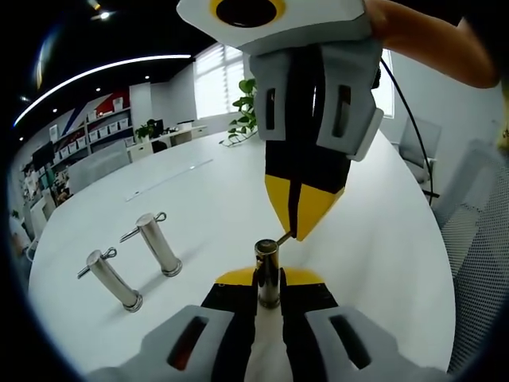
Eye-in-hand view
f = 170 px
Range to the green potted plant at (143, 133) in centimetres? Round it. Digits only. 235
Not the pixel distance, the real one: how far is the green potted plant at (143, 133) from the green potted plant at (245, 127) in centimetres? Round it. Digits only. 290
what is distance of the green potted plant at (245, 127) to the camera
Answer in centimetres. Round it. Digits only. 63
